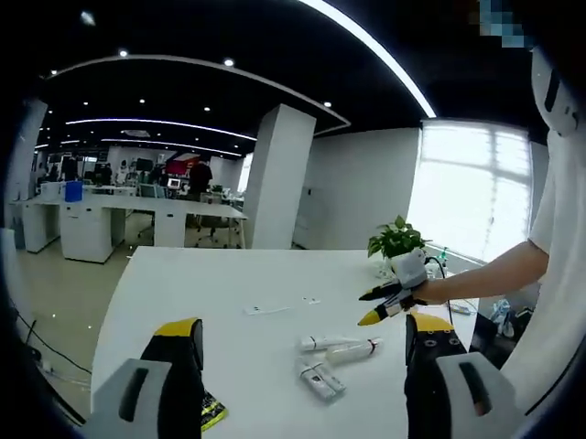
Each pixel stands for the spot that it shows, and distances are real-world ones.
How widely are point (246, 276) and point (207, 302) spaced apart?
0.26 meters

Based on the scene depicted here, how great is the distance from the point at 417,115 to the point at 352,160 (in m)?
1.39

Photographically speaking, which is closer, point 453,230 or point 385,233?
point 385,233

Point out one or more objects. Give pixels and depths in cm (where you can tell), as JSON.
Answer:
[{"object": "white square pillar", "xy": [275, 179], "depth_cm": 275.9}, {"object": "bright window", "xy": [462, 187]}, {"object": "dark ceiling", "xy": [229, 37]}, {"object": "potted plant", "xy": [396, 242], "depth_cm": 97.8}]

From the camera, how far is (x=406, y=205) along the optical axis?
7.671 feet

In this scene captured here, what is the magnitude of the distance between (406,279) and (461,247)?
2.16 meters

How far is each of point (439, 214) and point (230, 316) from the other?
247.9 centimetres

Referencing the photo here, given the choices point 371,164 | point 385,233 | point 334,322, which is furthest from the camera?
point 371,164

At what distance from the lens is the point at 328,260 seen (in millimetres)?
1235

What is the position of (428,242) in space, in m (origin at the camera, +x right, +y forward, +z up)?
(1.592, 2.047, -0.130)

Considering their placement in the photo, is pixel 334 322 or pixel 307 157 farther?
pixel 307 157

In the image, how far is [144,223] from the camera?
326.1 centimetres

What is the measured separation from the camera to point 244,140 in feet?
15.83

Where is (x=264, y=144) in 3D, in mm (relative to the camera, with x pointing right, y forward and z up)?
(-581, 2738, 1353)

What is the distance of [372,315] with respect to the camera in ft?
1.21

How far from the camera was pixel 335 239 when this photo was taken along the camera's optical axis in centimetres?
330.1

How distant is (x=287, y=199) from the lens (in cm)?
295.8

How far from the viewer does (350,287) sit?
86.4 cm
